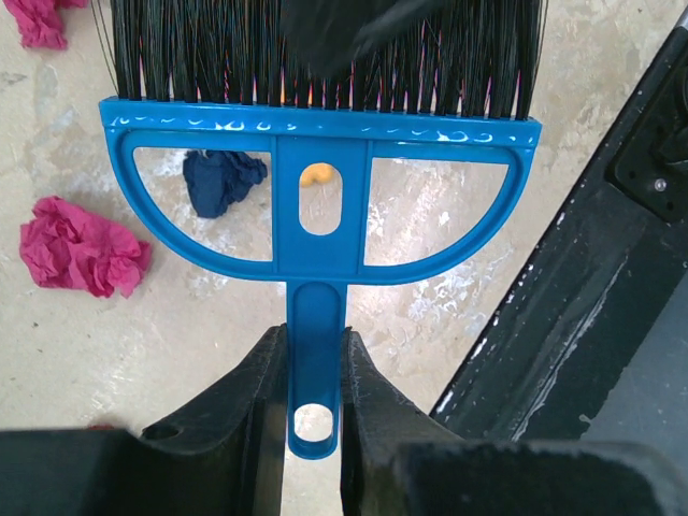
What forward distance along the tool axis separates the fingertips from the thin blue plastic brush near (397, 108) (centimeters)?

Close to 2.0 cm.

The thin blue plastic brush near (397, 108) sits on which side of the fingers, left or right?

Hmm, right.

